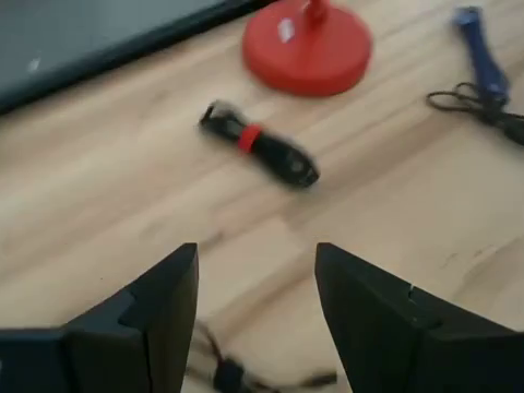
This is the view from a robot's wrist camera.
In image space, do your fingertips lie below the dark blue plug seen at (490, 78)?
yes
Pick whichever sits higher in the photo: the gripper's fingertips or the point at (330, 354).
the gripper's fingertips
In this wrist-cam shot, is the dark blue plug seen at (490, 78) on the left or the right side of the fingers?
right
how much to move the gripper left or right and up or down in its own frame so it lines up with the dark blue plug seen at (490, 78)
279 millimeters right / 50 millimeters up
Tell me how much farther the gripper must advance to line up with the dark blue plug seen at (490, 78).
313 millimeters
